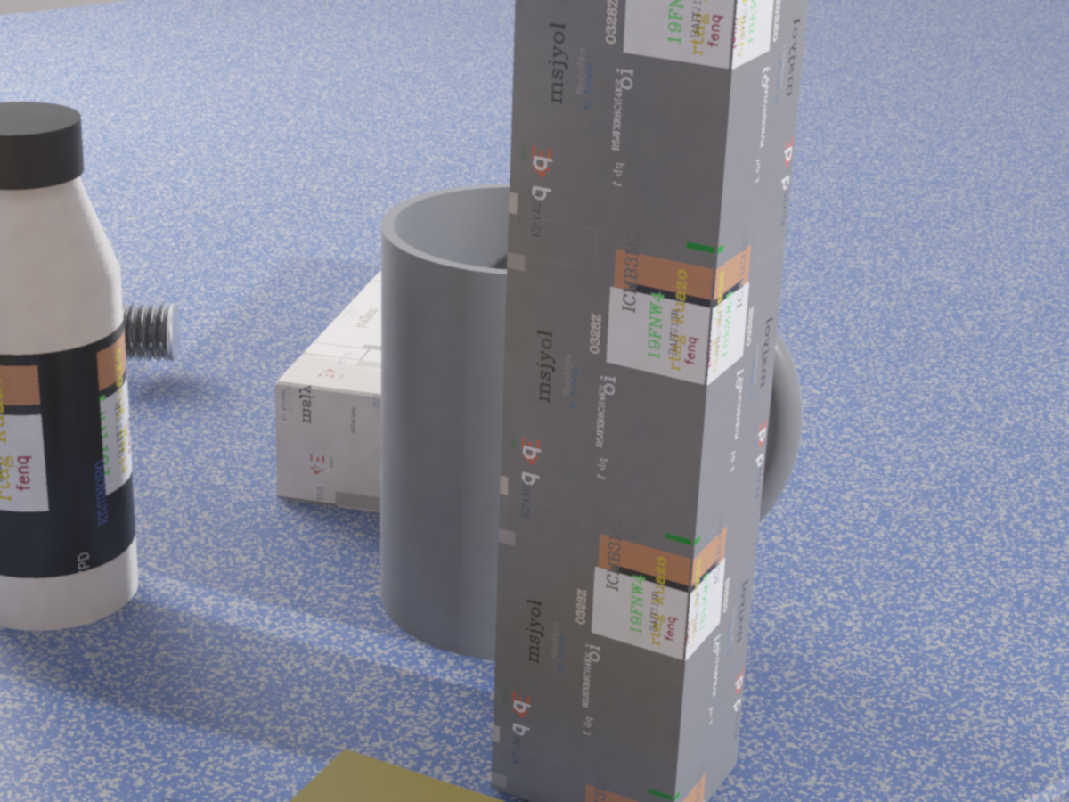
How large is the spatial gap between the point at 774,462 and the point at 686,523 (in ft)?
0.332

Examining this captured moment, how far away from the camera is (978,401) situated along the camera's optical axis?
2.044ft

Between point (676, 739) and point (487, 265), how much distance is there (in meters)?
0.155

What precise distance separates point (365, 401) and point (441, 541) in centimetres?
7.7

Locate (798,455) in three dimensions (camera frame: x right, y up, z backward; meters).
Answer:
(0.082, -0.017, -0.579)

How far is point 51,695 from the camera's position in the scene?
44.2cm

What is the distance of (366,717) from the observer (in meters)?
0.438

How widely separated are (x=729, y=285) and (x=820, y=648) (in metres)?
0.154

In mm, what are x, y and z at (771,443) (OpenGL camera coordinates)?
(58, -10, -460)

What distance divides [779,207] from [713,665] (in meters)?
0.098

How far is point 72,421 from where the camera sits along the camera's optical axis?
1.475 feet

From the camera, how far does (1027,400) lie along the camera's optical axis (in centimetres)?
62.5

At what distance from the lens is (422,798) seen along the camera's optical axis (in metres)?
0.369

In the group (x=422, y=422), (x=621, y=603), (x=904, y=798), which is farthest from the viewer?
(x=422, y=422)

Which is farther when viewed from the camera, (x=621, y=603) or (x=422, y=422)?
(x=422, y=422)

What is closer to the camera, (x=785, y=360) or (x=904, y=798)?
(x=904, y=798)

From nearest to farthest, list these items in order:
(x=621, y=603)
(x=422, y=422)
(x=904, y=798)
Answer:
(x=621, y=603) → (x=904, y=798) → (x=422, y=422)

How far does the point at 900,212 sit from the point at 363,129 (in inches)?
10.35

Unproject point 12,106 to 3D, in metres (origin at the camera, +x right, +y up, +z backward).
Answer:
(-0.125, 0.071, -0.447)

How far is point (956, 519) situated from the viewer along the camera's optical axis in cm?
54.3

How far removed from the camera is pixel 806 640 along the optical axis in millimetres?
477

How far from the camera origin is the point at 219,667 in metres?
0.456

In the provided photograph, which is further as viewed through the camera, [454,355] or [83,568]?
[83,568]
